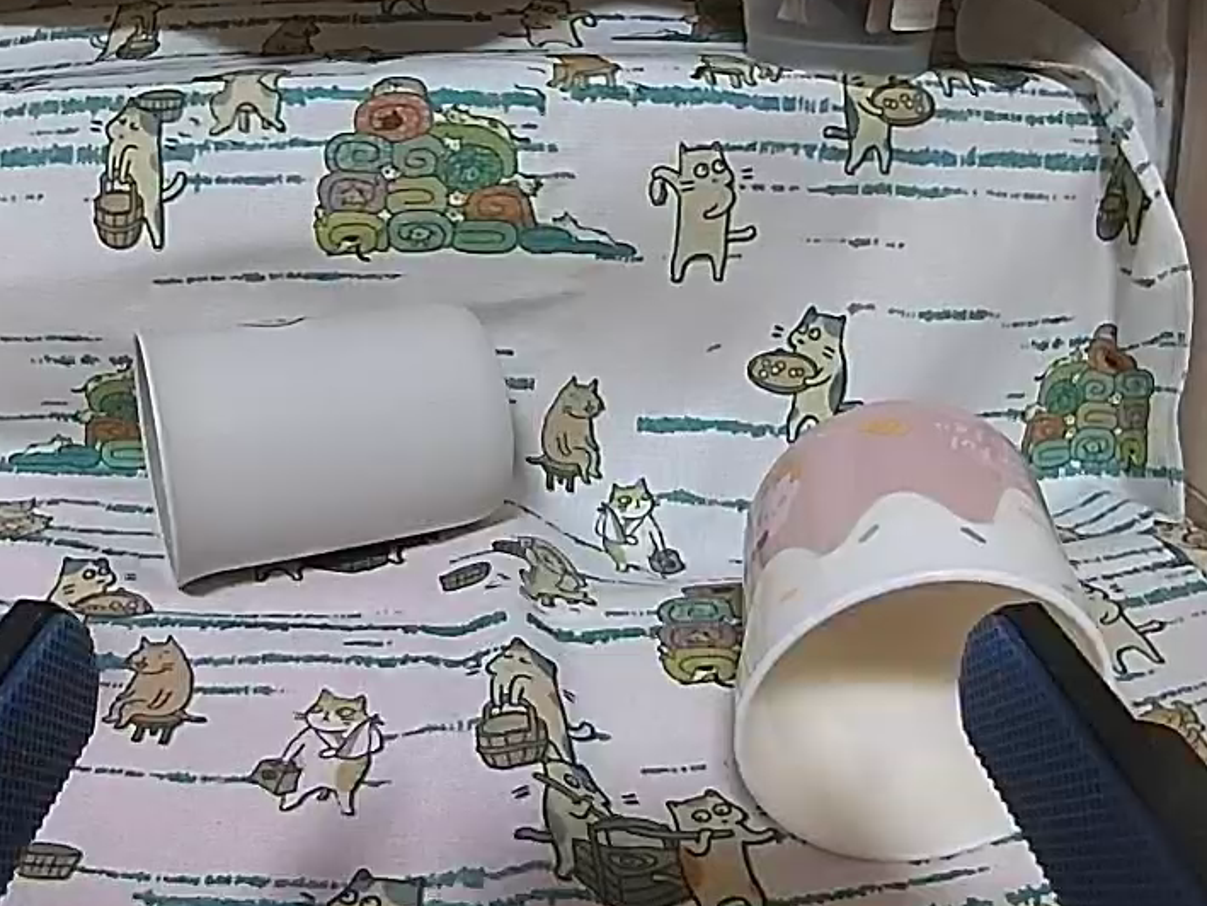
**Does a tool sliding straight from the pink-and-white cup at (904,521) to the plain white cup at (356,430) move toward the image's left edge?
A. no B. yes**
B

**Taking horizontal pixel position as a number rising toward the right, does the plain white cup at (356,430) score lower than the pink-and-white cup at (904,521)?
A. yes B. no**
A

